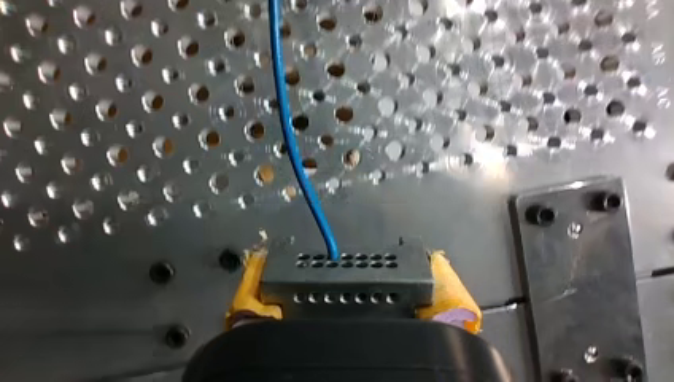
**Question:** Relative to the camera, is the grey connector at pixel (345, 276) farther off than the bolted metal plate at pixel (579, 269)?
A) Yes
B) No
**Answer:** B)

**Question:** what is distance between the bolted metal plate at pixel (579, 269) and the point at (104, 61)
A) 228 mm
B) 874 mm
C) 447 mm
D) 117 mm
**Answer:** A)

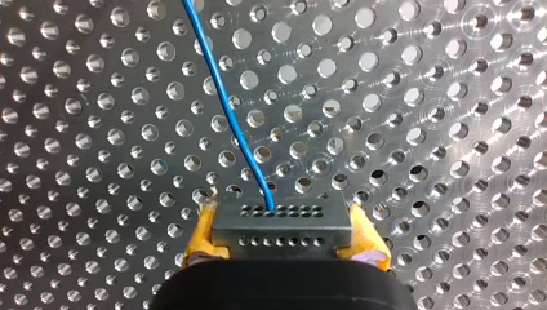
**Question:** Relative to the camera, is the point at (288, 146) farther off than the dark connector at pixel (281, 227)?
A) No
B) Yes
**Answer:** B)

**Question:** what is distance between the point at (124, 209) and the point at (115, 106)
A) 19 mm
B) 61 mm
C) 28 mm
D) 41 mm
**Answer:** B)

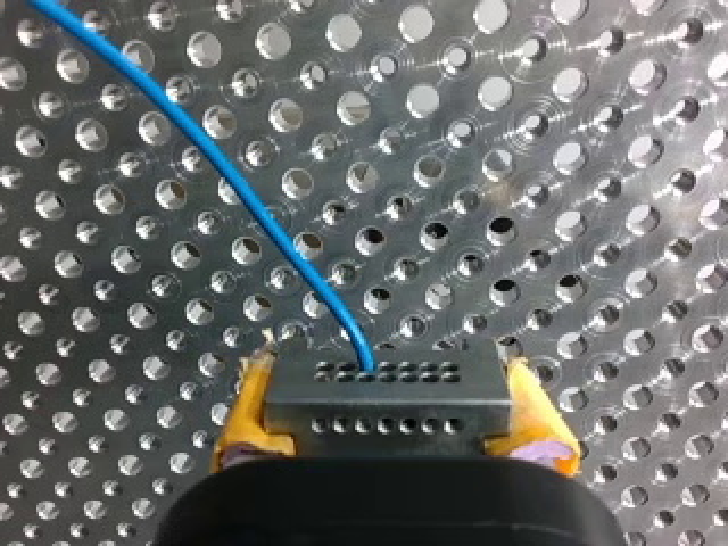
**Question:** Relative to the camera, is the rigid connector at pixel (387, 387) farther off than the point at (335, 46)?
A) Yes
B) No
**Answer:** B)

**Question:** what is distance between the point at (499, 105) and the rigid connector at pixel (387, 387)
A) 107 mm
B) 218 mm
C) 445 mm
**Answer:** A)

